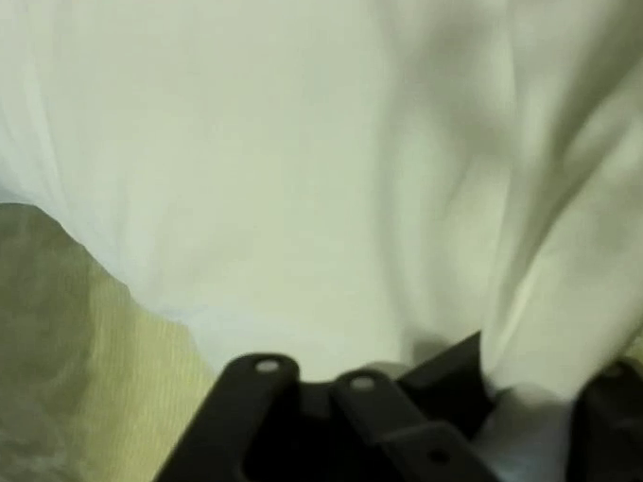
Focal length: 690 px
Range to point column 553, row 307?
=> Approx. 12.3 centimetres.
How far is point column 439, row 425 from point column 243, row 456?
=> Approx. 2.9 centimetres.
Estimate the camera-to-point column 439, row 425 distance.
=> Approx. 10.2 centimetres.
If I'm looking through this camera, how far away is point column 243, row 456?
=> Approx. 10.2 centimetres.
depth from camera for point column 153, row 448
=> Approx. 76.9 centimetres.
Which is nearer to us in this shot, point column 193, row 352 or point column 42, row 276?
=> Point column 193, row 352.
